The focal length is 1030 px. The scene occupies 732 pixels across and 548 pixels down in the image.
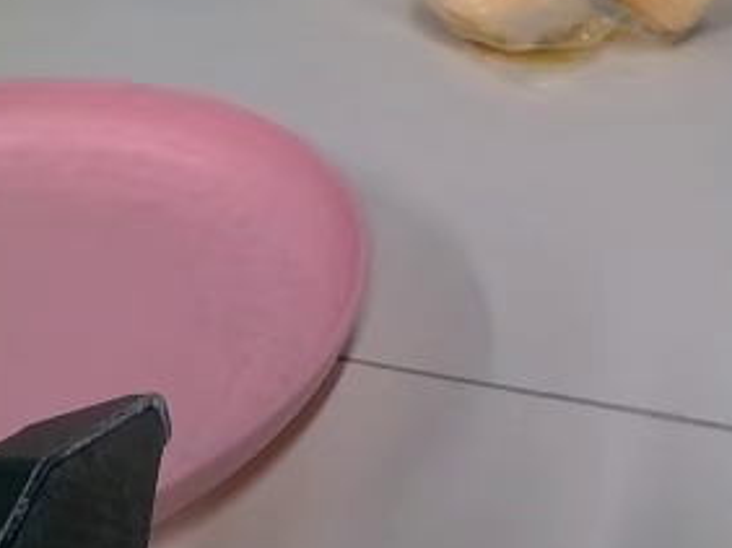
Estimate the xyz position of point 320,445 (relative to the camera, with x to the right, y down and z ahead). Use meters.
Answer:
(-0.010, 0.037, 0.221)

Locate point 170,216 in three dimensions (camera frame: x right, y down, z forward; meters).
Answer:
(-0.056, -0.016, 0.296)

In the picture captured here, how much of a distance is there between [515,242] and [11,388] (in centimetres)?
14.4

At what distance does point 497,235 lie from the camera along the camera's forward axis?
11.82 inches

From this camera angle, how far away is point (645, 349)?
10.06 inches

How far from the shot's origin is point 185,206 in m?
0.298

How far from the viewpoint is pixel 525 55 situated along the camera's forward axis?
0.419 m

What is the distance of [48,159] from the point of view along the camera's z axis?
1.053ft

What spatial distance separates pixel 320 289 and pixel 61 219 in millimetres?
89

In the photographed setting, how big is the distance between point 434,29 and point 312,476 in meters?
0.272

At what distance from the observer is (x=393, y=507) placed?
0.206 meters

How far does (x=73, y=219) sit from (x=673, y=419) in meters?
0.174

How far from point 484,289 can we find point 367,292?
0.103 ft

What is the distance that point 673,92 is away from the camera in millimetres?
391

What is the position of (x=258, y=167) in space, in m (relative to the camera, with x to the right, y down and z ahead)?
(-0.031, -0.031, 0.302)

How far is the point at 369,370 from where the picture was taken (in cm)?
24.4

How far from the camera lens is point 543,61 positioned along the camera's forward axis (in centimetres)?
41.4

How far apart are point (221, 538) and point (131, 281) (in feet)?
0.315
